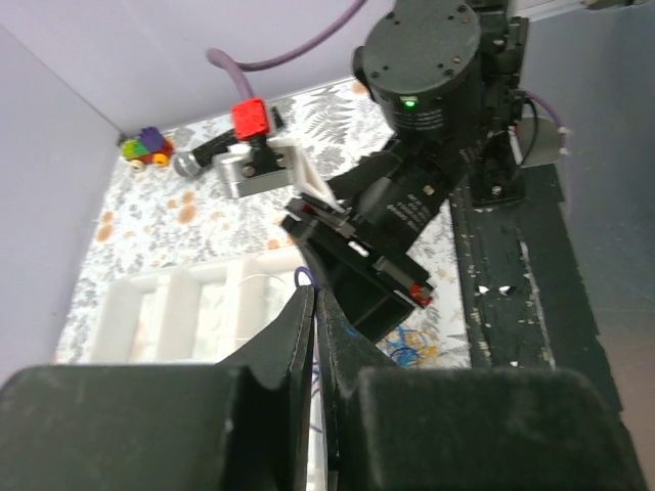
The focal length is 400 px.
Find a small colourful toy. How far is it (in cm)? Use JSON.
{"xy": [148, 148], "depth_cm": 82.5}
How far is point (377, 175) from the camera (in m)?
0.259
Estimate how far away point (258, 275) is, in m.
0.600
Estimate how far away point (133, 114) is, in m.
0.916
